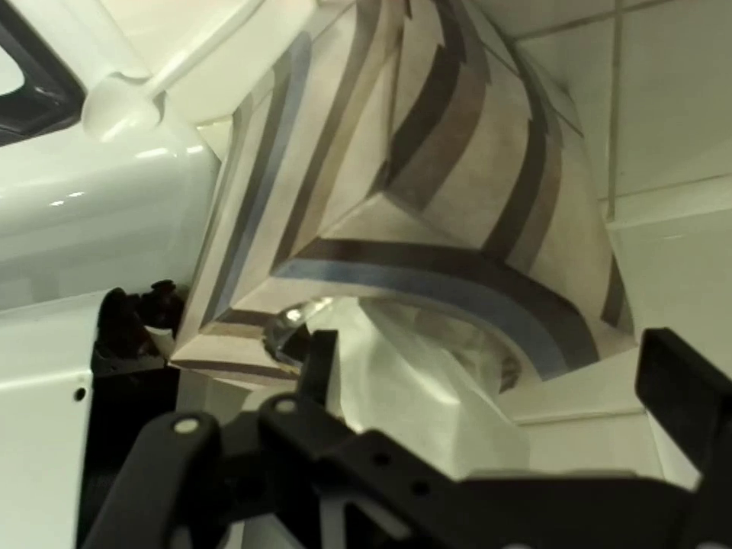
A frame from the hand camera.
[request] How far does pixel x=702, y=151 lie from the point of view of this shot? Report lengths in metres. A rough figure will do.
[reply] Maybe 0.28 metres.
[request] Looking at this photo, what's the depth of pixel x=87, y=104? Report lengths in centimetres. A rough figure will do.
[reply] The depth is 28 centimetres.
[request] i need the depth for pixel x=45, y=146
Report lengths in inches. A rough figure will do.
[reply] Roughly 12 inches.
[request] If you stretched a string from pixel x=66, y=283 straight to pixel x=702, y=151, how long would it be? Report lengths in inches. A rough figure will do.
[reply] It's about 16 inches.
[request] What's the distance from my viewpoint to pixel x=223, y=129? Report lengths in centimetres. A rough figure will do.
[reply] The camera is 28 centimetres from pixel x=223, y=129.
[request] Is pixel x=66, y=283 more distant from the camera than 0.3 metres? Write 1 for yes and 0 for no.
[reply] 1
